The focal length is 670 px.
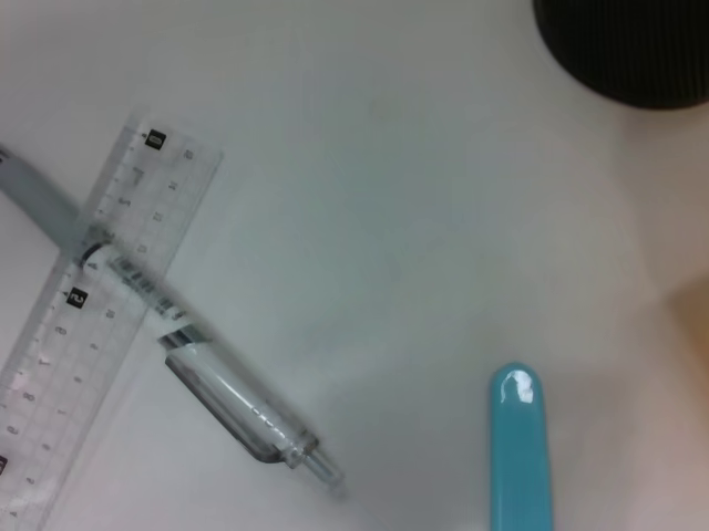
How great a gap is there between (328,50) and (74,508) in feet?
0.513

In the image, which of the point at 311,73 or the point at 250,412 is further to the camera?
the point at 311,73

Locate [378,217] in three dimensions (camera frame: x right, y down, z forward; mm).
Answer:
(5, -15, 207)

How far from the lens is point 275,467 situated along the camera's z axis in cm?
19.1

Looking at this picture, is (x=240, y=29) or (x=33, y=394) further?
(x=240, y=29)

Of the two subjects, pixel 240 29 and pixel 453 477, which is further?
pixel 240 29

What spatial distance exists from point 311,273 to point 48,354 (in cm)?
7.9

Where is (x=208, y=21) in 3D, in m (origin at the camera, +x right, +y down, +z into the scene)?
(-0.049, -0.079, 0.219)

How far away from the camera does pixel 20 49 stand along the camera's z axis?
0.214m

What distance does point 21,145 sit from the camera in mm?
208

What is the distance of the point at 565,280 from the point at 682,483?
6.6 centimetres

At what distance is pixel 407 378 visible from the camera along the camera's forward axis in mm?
198

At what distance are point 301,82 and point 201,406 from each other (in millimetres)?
105

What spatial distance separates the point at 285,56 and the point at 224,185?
0.047m

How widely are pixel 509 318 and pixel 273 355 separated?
71mm

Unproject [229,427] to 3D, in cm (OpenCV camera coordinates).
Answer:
(-3.7, 4.5, 19.0)

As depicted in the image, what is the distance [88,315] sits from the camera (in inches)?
7.69

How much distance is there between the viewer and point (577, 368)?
20.0 centimetres

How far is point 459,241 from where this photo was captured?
0.207 metres

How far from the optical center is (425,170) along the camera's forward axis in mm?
211

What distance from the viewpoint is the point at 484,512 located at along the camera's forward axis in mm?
191
